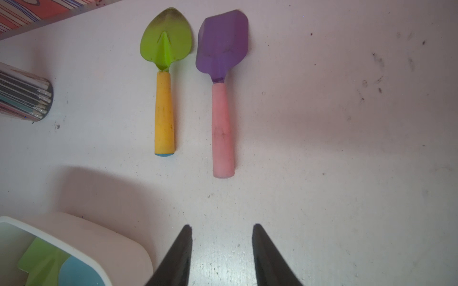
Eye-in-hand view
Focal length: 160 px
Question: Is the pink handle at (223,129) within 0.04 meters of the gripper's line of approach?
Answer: Yes.

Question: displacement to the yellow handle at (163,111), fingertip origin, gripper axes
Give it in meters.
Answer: 0.076 meters left, 0.029 meters up and 0.140 meters forward, gripper frame.

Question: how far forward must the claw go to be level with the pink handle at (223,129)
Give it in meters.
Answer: The pink handle at (223,129) is 0.106 meters ahead.

